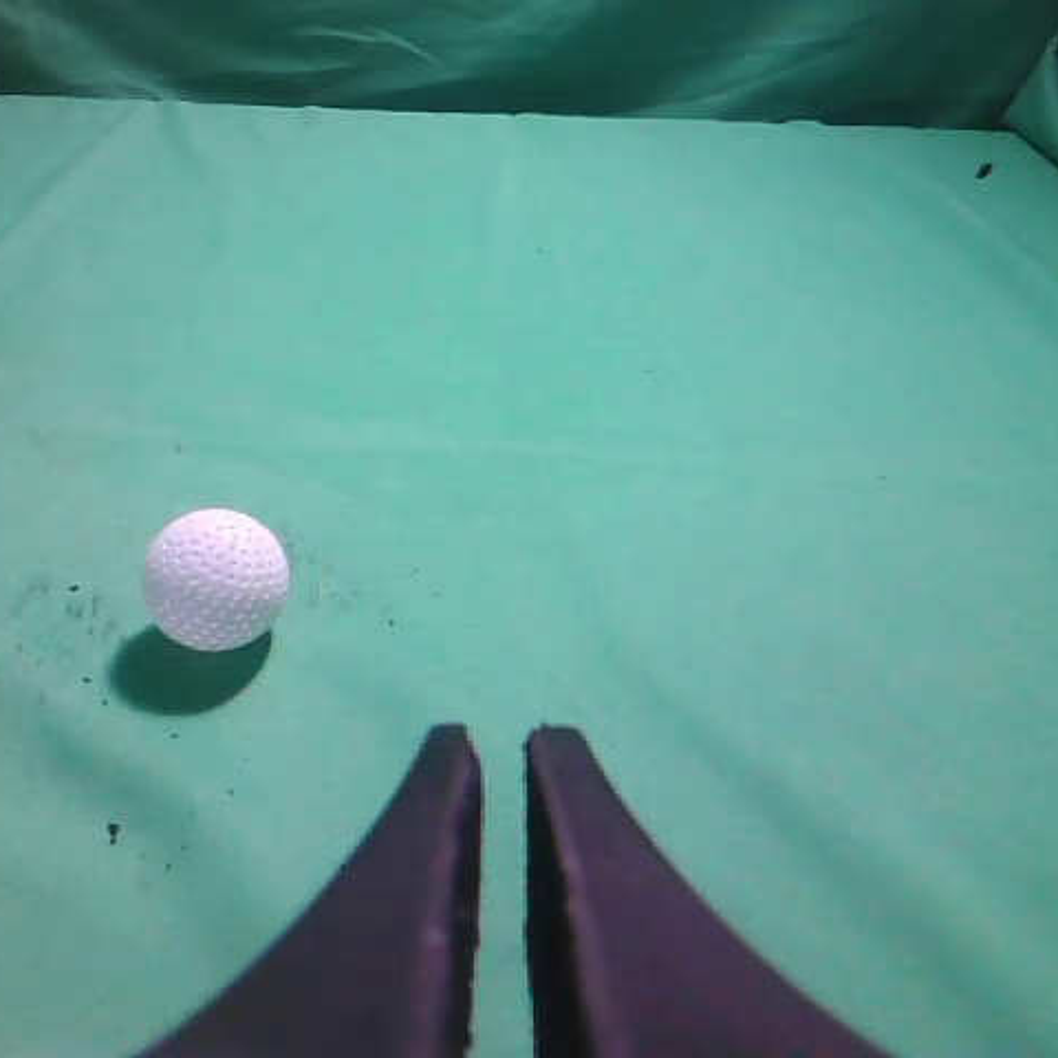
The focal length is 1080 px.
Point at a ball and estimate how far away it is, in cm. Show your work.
Location: (217, 580)
Edges: (144, 580), (289, 580)
Size in the image = 289 - 144 = 145 px
Real size: about 3.8 cm
Distance from the camera = focal length * real size / size in the image = 1080 * 3.8 / 145 = 28.3 cm
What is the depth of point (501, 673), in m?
0.30
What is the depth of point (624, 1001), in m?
0.07
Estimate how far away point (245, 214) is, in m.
0.54
